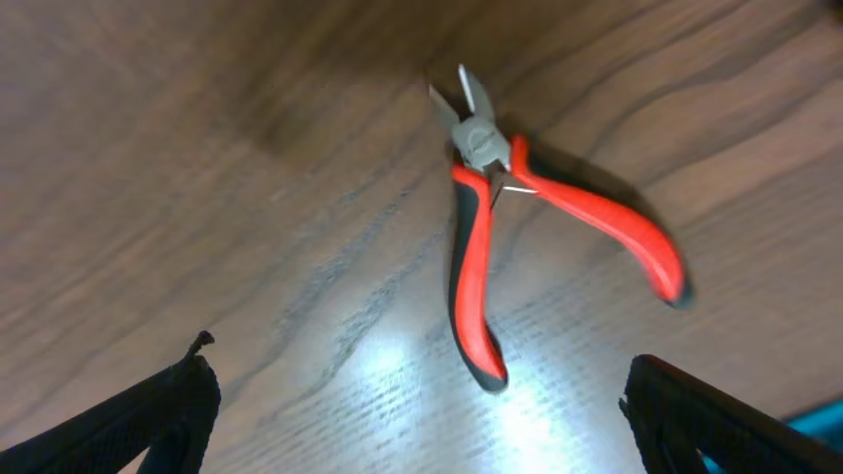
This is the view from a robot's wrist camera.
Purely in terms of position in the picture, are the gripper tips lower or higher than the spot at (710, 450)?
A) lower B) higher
B)
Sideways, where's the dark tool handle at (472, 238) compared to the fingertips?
1.7 centimetres right
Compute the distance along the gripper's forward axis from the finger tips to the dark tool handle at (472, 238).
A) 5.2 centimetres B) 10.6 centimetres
A)
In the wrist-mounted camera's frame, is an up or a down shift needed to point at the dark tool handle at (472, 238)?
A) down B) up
B)
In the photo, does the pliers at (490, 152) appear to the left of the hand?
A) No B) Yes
A)
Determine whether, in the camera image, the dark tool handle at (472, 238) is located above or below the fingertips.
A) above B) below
A)
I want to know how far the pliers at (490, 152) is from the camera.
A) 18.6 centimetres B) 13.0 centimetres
B)
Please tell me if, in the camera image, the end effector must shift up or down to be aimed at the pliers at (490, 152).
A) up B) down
A)
